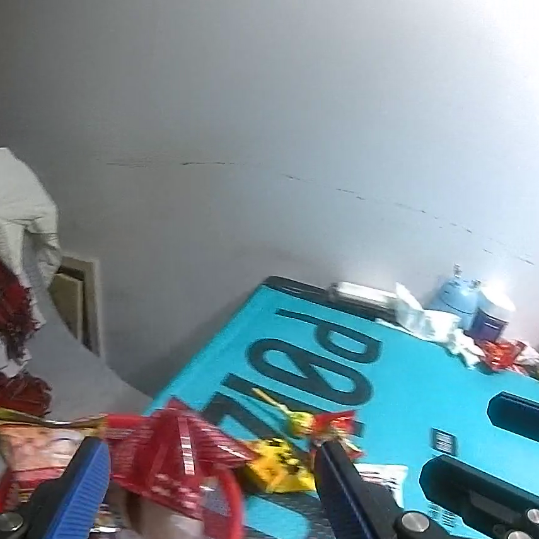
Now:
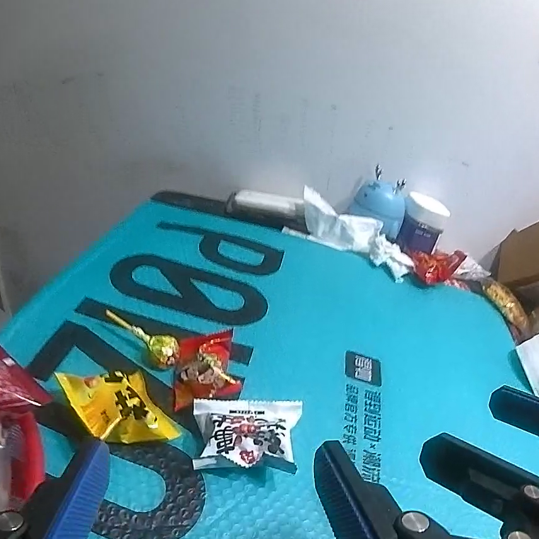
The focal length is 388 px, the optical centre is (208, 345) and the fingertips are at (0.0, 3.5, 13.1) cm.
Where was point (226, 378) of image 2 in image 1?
[351, 447]
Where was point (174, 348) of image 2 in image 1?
[311, 422]
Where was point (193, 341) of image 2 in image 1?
[323, 417]
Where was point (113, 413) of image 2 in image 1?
[277, 469]
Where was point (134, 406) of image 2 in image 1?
[292, 465]
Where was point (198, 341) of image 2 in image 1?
[327, 417]
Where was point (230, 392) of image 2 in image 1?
[353, 457]
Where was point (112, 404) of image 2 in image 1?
[276, 462]
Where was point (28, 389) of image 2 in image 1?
[243, 450]
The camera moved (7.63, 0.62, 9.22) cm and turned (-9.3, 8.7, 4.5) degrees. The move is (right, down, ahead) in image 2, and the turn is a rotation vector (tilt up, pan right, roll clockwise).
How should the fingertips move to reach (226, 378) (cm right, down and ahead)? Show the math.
Match in image 1: (351, 447)
Lens distortion: too large to triangulate
Estimated depth ≈ 28.5 cm
Right of the camera = (x - centre x) × depth / focal length = (226 - 208) × 28.5 / 388 = 1.3 cm
Down from the camera = (y - centre y) × depth / focal length = (378 - 345) × 28.5 / 388 = 2.4 cm
Offset = (right, down, depth) - fingertips = (1.3, 2.4, 28.5) - (0.0, 3.5, 13.1) = (1.3, -1.1, 15.4) cm
Between the fingers? no
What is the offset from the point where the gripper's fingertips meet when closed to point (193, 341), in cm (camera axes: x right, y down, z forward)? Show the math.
Match in image 1: (323, 417)
Lens distortion: too large to triangulate
Estimated depth ≈ 33.1 cm
Right of the camera = (x - centre x) × depth / focal length = (193 - 208) × 33.1 / 388 = -1.3 cm
Down from the camera = (y - centre y) × depth / focal length = (341 - 345) × 33.1 / 388 = -0.3 cm
Offset = (right, down, depth) - fingertips = (-1.3, -0.3, 33.1) - (0.0, 3.5, 13.1) = (-1.3, -3.8, 20.0) cm
Between the fingers? no
